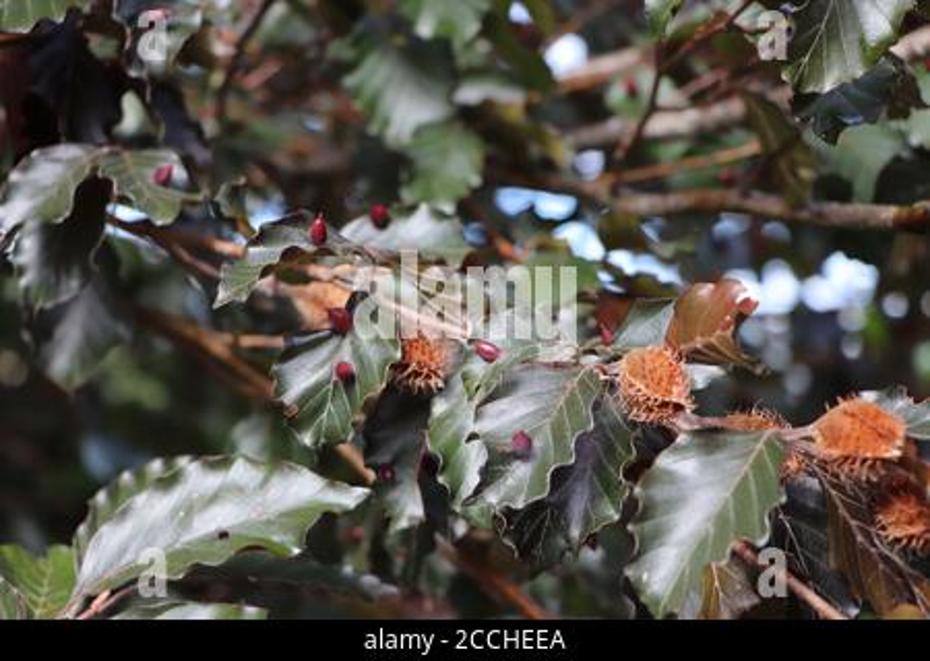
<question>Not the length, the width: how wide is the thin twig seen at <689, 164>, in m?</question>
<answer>0.004</answer>
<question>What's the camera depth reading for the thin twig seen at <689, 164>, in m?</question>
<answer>0.722</answer>
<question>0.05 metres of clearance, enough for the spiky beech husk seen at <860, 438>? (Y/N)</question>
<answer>Y</answer>
